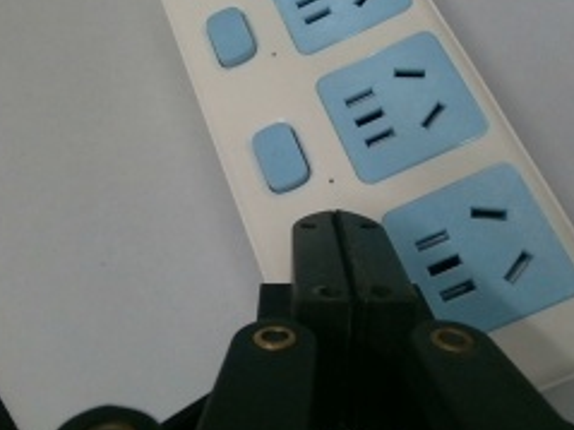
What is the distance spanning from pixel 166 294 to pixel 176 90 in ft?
0.24

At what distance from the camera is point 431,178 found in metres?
0.13

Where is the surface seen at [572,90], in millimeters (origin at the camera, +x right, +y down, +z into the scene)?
(84, -37, 154)

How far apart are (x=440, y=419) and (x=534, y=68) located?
13.4 centimetres

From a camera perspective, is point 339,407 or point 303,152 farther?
point 303,152

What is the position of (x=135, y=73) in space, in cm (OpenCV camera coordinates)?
(-5.6, -5.2, 19.1)

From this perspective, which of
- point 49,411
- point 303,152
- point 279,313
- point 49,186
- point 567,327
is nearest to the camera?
point 279,313

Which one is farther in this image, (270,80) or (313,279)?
(270,80)

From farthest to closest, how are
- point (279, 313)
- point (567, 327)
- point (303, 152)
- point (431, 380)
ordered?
point (303, 152) > point (567, 327) > point (279, 313) > point (431, 380)

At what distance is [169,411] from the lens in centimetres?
15.3

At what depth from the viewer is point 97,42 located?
0.20m

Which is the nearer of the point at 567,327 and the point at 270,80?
the point at 567,327

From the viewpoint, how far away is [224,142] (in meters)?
0.14

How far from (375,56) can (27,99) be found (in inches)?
5.41

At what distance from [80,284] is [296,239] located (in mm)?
108

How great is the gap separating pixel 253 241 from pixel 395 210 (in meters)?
0.04

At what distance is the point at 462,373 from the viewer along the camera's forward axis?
62mm

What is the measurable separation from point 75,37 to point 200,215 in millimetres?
94

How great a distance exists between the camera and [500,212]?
12.0 cm

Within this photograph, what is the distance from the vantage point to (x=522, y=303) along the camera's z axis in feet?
0.38

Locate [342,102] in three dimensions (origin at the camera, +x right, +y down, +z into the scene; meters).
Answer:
(0.014, -0.030, 0.137)

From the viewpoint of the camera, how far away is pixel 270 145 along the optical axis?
13.7cm

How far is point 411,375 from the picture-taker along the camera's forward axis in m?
0.07
